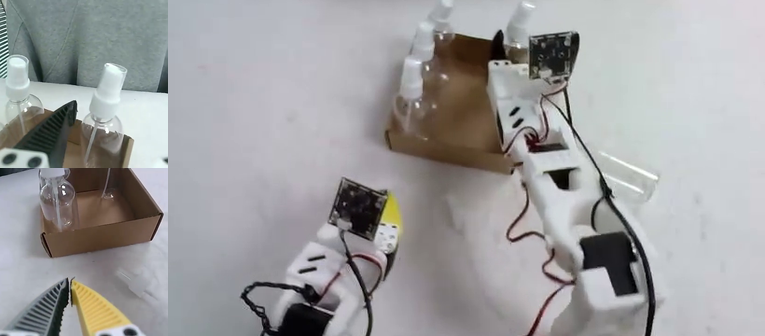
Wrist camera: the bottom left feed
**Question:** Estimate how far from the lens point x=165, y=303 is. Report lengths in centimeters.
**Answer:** 19.9 centimeters.

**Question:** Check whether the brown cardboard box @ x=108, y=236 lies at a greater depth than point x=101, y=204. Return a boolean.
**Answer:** False

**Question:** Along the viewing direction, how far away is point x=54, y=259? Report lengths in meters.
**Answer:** 0.253 meters.

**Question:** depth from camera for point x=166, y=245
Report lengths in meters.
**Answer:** 0.250 meters.

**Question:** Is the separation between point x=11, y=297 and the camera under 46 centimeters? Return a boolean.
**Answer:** True

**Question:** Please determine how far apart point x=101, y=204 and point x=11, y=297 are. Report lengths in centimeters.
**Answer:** 23.7 centimeters.

